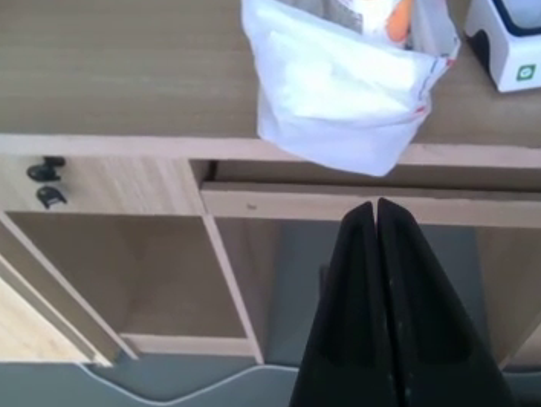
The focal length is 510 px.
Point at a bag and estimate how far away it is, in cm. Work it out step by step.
Pixel: (344, 98)
Endpoints: (255, 65), (448, 65)
Apparent size = 448 − 255 = 193 px
Real size ≈ 16.4 cm
Distance = focal length × real size ÷ apparent size = 510 × 16.4 ÷ 193 = 43.3 cm
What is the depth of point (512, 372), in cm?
110.4
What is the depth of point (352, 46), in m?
0.398
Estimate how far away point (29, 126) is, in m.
0.512
